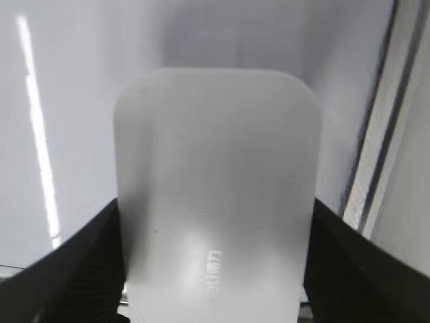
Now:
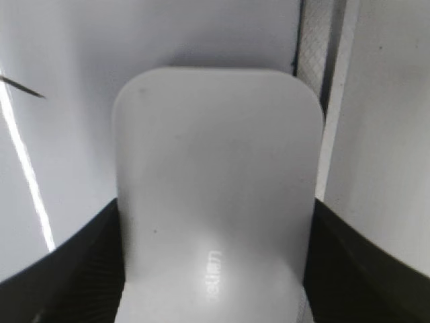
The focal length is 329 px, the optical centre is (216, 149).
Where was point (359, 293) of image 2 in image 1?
on the gripper
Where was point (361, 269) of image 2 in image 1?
on the gripper
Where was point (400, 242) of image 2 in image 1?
out of view
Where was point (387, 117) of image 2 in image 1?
out of view
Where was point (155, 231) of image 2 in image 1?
moved
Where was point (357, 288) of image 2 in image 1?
on the gripper
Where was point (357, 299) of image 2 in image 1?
on the gripper
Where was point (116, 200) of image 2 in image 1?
on the gripper
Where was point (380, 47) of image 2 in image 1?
out of view
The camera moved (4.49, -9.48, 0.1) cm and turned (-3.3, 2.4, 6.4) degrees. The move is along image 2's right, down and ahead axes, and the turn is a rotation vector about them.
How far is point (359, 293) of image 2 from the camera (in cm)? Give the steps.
In image 1: it moves with the camera, so can't triangulate
Estimated depth: about 7.0 cm
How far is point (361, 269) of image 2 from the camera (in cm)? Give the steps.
In image 1: it moves with the camera, so can't triangulate
Estimated depth: about 7.3 cm
